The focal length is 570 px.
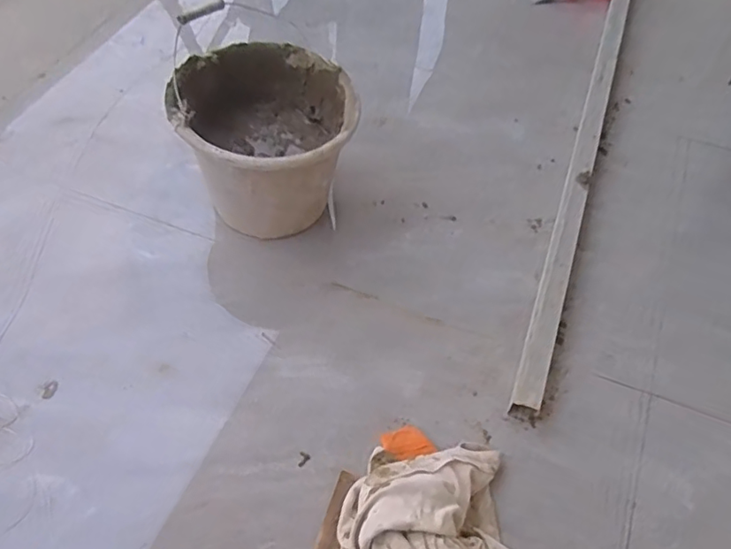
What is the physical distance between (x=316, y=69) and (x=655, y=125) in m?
0.697

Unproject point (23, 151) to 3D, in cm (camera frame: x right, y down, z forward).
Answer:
(-63.5, -22.6, 105.6)

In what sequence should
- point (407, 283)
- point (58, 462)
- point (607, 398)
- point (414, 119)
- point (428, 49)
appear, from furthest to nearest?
point (428, 49), point (414, 119), point (407, 283), point (607, 398), point (58, 462)

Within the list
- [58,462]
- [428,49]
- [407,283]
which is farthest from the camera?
[428,49]

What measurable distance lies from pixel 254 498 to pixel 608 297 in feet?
2.060

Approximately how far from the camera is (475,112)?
121.9cm

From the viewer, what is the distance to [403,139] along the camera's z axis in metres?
1.159

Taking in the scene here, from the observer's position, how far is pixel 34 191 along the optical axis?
100.5 centimetres

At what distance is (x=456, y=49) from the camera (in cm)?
136.9

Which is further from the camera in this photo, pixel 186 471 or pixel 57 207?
pixel 57 207

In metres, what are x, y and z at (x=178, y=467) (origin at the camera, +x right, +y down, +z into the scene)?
(-0.240, 0.247, 0.700)

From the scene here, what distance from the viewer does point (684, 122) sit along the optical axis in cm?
122.9

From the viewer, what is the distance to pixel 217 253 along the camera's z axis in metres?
0.931

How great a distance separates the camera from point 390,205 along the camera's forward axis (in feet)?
3.383

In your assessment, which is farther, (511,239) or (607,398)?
(511,239)

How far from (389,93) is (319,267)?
488mm

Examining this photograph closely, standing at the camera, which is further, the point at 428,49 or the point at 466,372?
the point at 428,49

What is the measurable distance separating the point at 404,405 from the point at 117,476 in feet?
1.276

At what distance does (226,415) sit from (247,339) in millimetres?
126

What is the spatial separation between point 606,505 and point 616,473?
1.82 inches

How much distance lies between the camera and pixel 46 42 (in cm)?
143.4

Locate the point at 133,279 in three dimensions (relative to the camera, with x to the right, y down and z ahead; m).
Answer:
(-0.370, 0.009, 0.892)

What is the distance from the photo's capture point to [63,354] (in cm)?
79.2
